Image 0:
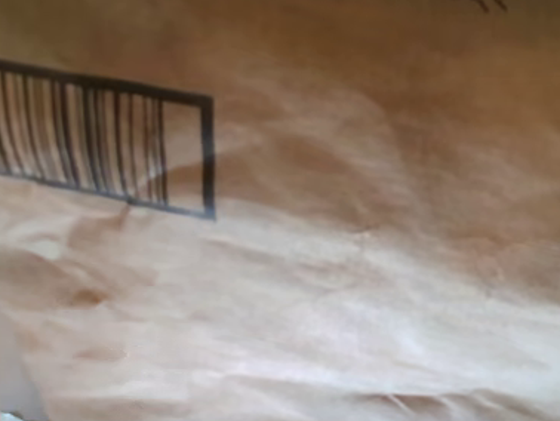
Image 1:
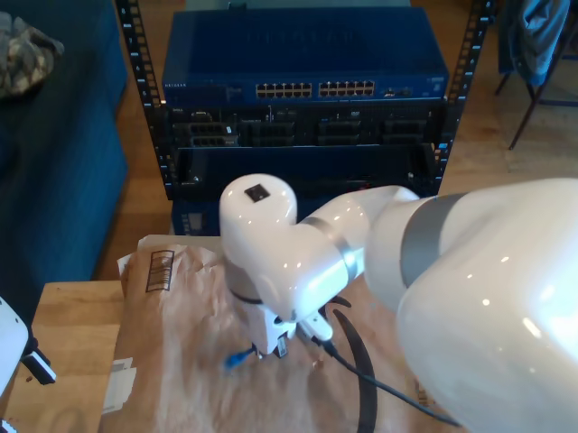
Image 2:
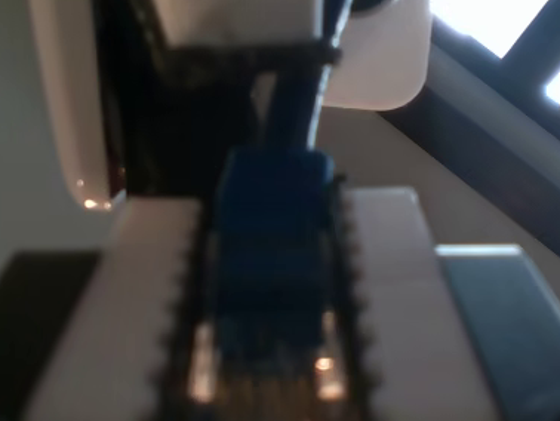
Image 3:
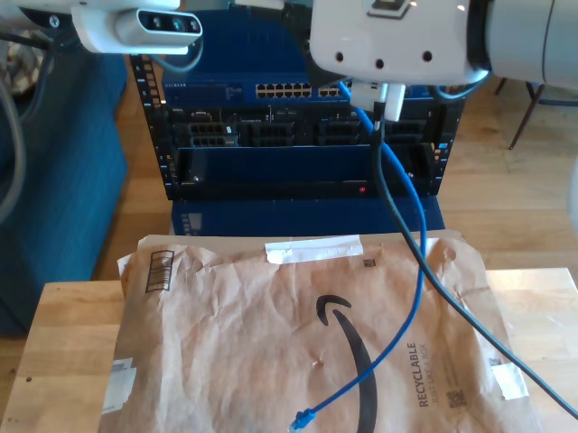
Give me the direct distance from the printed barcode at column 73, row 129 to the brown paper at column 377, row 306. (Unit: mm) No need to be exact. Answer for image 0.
approx. 94 mm

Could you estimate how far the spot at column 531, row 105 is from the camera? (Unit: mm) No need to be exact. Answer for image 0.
approx. 193 mm

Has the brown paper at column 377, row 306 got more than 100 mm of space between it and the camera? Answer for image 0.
yes

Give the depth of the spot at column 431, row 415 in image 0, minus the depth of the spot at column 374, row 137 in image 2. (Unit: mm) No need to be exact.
-1987 mm

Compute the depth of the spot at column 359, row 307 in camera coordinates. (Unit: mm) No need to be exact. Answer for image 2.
approx. 93 mm

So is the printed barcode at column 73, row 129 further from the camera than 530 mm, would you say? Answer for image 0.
no

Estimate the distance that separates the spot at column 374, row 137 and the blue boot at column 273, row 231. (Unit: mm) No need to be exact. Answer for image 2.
approx. 2192 mm

